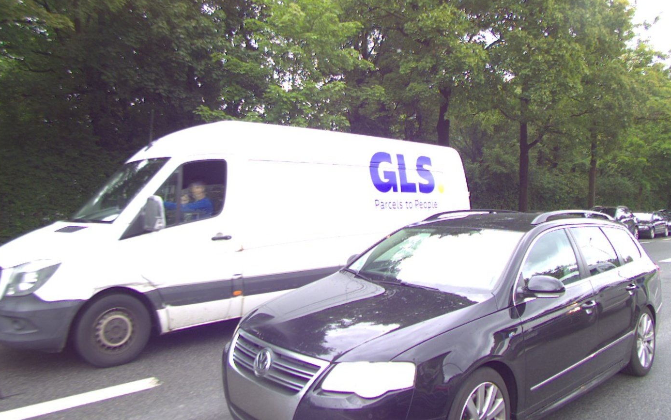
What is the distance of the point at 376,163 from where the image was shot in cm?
718

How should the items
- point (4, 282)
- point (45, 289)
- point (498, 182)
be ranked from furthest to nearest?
point (498, 182) > point (4, 282) > point (45, 289)

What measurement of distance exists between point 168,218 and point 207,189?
91 centimetres

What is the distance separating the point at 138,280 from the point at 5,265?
1.32m

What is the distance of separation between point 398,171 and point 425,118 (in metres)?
22.7

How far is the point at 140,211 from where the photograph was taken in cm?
484

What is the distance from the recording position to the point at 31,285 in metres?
4.42

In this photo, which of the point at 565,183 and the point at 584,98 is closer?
the point at 584,98

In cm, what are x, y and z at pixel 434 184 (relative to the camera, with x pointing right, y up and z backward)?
(165, 41, -806)

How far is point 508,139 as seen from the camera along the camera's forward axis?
32.1 metres

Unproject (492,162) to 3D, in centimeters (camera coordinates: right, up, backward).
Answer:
(977, 286, -3019)

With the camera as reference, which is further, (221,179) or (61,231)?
(221,179)

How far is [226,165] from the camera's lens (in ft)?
19.9

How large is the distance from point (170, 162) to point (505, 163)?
91.6 feet

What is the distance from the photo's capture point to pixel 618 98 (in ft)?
63.7

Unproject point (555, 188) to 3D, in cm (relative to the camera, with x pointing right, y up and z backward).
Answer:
(1619, 155, -3596)

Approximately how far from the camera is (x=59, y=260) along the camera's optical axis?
4.39 m

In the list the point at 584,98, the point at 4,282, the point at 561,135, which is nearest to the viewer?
the point at 4,282

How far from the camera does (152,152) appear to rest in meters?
5.78

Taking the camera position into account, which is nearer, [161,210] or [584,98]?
[161,210]

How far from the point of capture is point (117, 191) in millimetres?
6188

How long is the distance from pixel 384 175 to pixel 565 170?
118 feet

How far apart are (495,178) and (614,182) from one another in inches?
588
